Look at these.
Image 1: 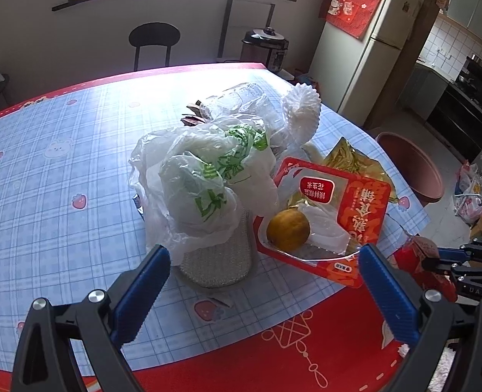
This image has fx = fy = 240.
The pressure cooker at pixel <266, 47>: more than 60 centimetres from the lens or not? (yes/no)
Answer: Yes.
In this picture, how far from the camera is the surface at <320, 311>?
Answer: 25 centimetres.
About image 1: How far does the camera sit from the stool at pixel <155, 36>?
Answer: 83 centimetres.
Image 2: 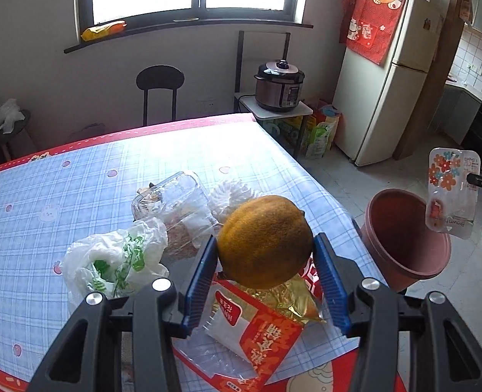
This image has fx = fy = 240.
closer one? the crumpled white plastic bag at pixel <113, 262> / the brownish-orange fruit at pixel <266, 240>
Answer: The brownish-orange fruit.
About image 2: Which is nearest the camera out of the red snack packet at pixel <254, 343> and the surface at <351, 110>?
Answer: The red snack packet at pixel <254, 343>.
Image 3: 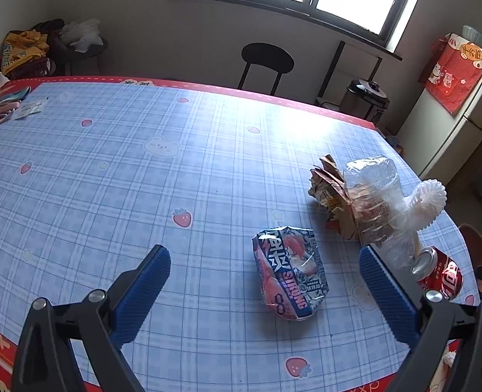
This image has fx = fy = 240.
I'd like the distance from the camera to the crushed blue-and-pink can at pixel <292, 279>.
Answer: 26 centimetres.
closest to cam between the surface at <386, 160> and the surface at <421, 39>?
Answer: The surface at <386, 160>.
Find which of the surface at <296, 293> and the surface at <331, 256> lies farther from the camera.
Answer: The surface at <331, 256>.
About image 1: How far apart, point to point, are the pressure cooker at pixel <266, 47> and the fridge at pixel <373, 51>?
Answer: 78 centimetres.
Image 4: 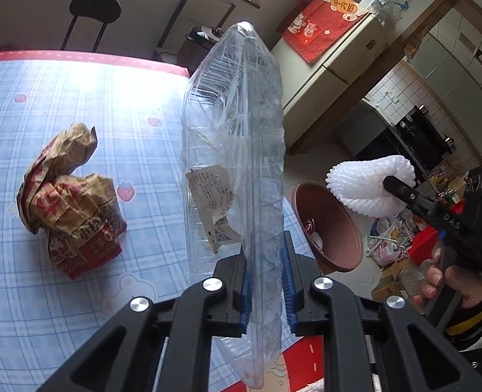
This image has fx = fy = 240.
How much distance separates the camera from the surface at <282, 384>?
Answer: 23 centimetres.
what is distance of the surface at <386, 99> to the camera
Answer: 298 centimetres.
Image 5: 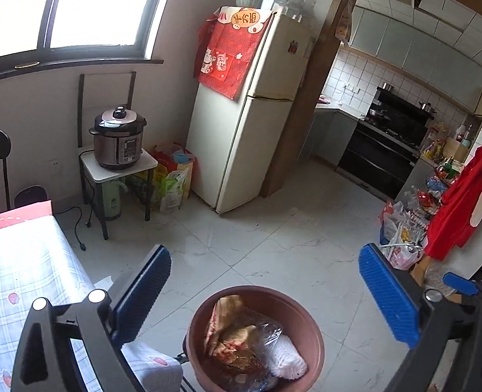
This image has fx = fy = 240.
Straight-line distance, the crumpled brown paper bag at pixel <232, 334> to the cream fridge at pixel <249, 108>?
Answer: 114 centimetres.
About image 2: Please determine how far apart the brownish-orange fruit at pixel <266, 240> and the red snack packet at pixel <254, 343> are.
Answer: 19 centimetres.
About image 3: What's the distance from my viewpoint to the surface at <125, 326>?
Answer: 7 centimetres.
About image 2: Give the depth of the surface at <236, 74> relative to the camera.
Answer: 140 centimetres.
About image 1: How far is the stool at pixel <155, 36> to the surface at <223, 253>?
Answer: 103 centimetres.
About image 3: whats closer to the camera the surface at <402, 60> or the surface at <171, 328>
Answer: The surface at <171, 328>.
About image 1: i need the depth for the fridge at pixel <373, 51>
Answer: 120 centimetres.
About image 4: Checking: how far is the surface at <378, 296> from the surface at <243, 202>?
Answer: 203 centimetres.
